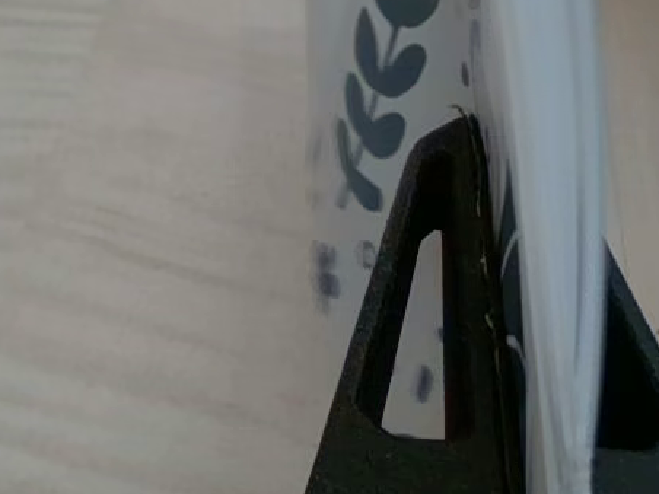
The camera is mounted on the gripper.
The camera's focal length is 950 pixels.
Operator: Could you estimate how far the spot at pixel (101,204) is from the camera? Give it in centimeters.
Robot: 25.0 cm
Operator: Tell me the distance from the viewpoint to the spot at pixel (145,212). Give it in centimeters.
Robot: 25.0 cm
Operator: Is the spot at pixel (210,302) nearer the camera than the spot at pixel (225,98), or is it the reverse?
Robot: the spot at pixel (210,302)
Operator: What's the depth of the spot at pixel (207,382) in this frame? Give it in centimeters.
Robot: 22.5 cm
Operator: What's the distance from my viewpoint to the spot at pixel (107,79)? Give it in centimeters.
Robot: 27.4 cm
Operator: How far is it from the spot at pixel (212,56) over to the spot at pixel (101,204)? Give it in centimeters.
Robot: 6.1 cm
